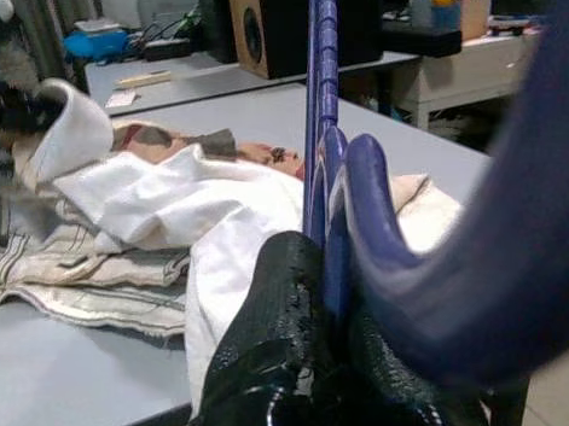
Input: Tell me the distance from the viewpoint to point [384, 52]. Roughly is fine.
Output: approximately 104 cm
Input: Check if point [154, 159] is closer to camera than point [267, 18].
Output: yes
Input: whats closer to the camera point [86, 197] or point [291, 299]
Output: point [291, 299]
